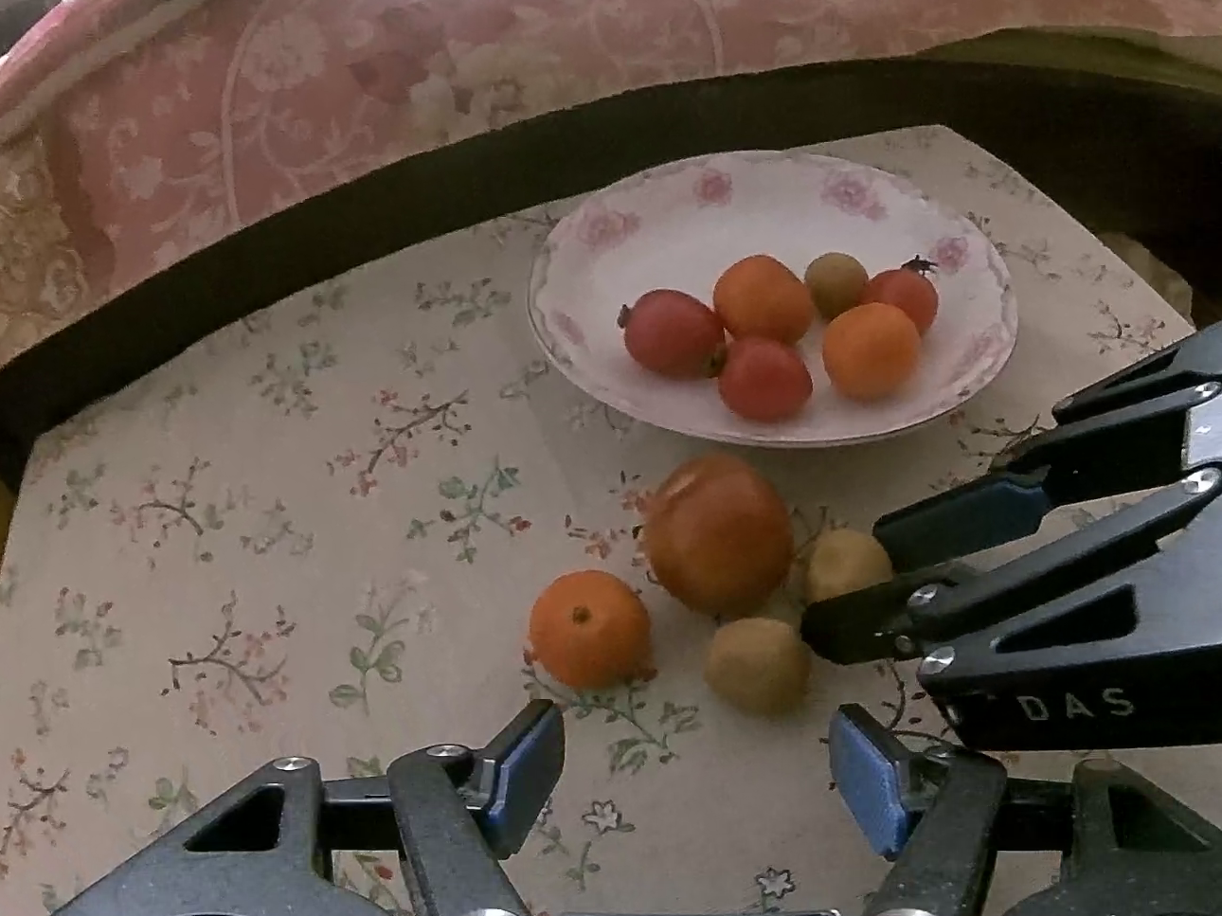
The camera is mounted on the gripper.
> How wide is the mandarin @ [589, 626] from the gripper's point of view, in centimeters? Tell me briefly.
Edge to edge, the mandarin @ [589, 626] spans 3.4 cm.
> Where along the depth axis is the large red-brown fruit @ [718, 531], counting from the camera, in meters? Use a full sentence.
The large red-brown fruit @ [718, 531] lies at roughly 0.184 m from the camera.
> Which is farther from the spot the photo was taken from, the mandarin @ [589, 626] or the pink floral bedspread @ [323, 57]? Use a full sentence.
Of the mandarin @ [589, 626] and the pink floral bedspread @ [323, 57], the one with the larger depth is the pink floral bedspread.
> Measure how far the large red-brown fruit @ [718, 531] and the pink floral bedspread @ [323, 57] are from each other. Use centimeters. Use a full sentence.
From the large red-brown fruit @ [718, 531] to the pink floral bedspread @ [323, 57] it is 28.5 cm.
